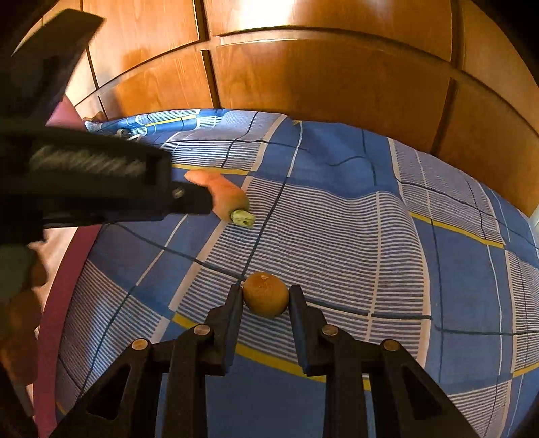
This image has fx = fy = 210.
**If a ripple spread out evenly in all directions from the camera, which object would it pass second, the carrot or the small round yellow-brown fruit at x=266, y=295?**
The carrot

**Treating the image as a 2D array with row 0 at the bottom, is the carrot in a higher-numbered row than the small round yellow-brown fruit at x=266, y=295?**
Yes

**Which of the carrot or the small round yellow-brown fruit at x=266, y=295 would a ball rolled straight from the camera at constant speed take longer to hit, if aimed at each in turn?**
The carrot

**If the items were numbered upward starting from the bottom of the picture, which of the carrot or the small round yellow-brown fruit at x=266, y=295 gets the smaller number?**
The small round yellow-brown fruit

